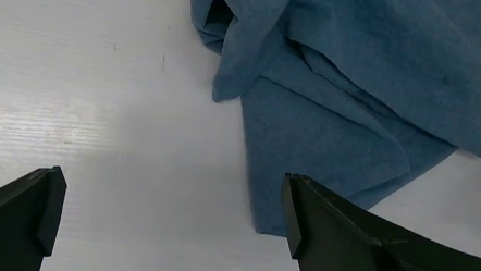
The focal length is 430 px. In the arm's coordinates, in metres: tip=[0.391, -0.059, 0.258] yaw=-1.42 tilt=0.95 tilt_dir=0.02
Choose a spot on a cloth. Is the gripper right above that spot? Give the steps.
Cloth: pixel (367, 66)
Spot straight below the gripper: (134, 166)
Gap right in the image ~ 0.205 m
Gap up in the image ~ 0.091 m
Image right, in the arm's axes = (cos(yaw), sin(yaw)) = (cos(-1.42), sin(-1.42)) = (0.150, -0.989)
Image up, in the arm's axes = (-sin(yaw), cos(yaw)) = (0.989, 0.150)
Move = gap right * image right + gap up * image up = 0.205 * (0.150, -0.989) + 0.091 * (0.989, 0.150) = (0.121, -0.189) m
Goal = tip + move = (0.391, -0.059) + (0.121, -0.189) = (0.512, -0.248) m
Distance to move = sqrt(0.121**2 + (-0.189)**2) = 0.224 m
Lined up (within 0.02 m)? 0.224 >= 0.02, so no
